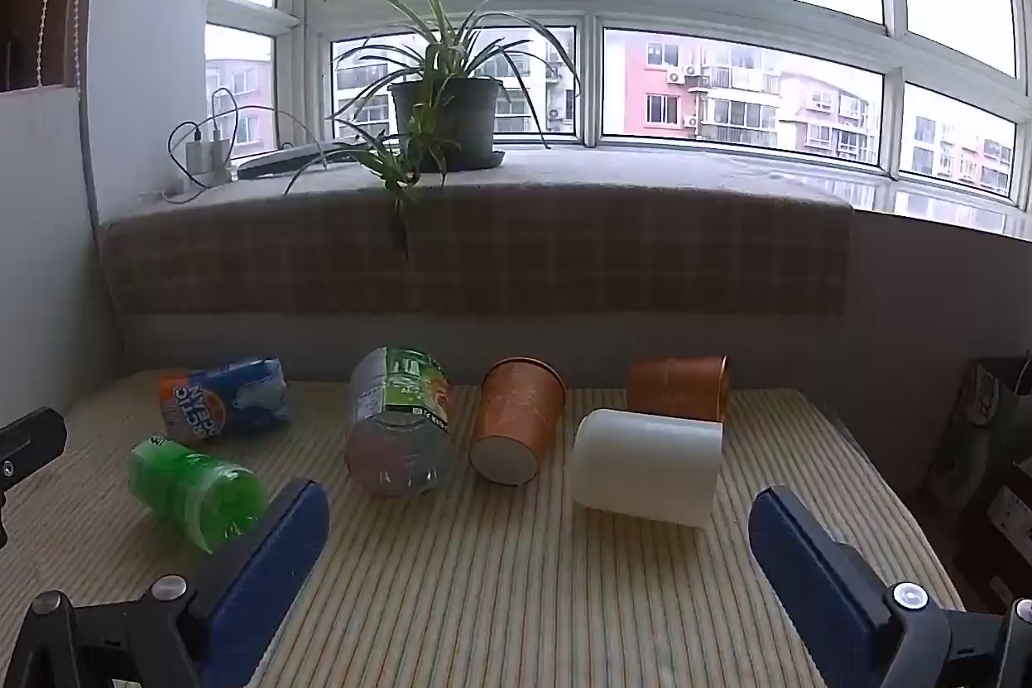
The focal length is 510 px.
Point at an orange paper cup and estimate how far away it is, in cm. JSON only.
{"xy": [518, 417], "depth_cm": 36.7}
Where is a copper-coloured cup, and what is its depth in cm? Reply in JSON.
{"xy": [679, 387], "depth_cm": 41.7}
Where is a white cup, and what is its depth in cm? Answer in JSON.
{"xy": [645, 478], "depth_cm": 31.0}
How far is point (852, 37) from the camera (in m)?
1.04
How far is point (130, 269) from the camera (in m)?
0.51
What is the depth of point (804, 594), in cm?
7.4
